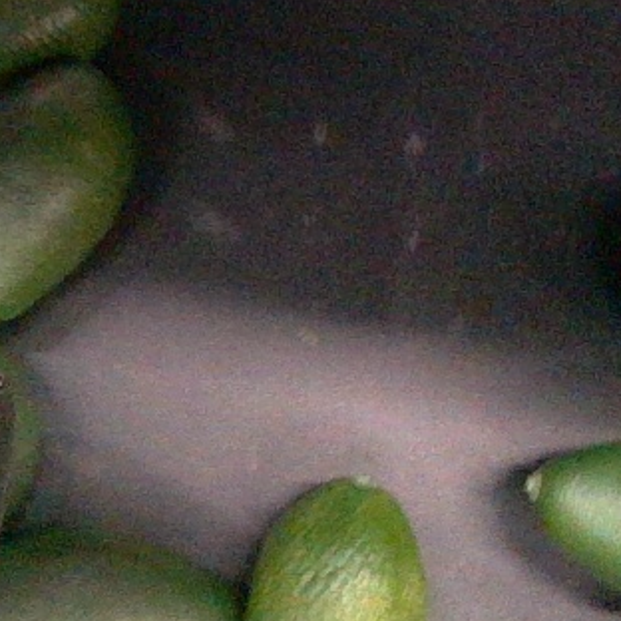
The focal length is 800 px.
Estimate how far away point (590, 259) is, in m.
0.319
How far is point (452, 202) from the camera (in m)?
0.323
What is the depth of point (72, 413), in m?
0.293
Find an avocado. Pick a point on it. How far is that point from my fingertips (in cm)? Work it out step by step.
Where the fingertips would meet: pixel (334, 406), depth: about 10.0 cm
Avocado: pixel (339, 592), depth: about 23.1 cm
Forward = object depth - fingertip depth = 23.1 - 10.0 = 13.1 cm
Right of the fingertips: about 1.2 cm
Down from the fingertips: about 8.4 cm
Total distance = sqrt(forward^2 + right^2 + down^2) = sqrt(13.1^2 + 1.2^2 + 8.4^2) = 15.6 cm
